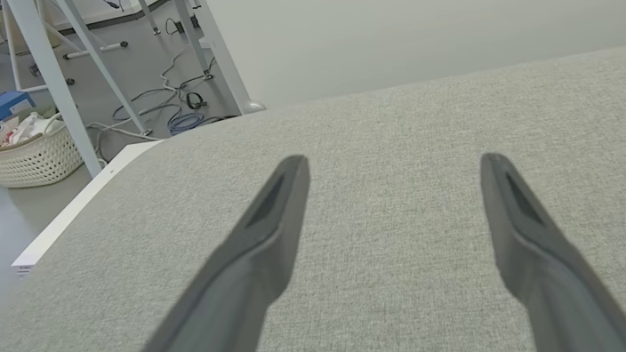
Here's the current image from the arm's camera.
Please tell me the depth of the surface at (103, 44) as seen from the camera. Report lengths in m. -> About 2.528 m
The surface at (129, 3) — depth? Report lengths in m. -> About 2.551 m
Out of the surface at (317, 317) and the surface at (189, 202), which is closer in? -> The surface at (317, 317)
How far away from the viewer does the surface at (440, 23) sit? Report lengths in m. -> About 0.599 m
